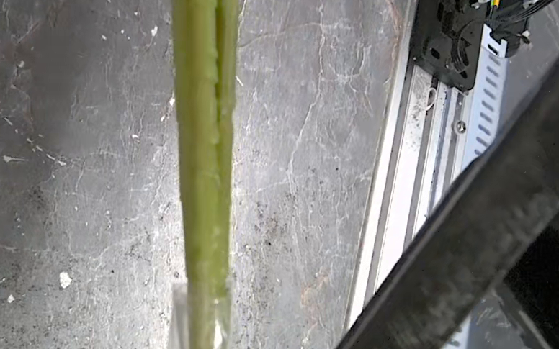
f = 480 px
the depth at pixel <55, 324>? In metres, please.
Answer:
I'd estimate 0.232 m.
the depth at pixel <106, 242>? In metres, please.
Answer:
I'd estimate 0.253 m.
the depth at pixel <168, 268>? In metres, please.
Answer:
I'd estimate 0.272 m.
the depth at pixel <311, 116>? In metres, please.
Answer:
I'd estimate 0.348 m.
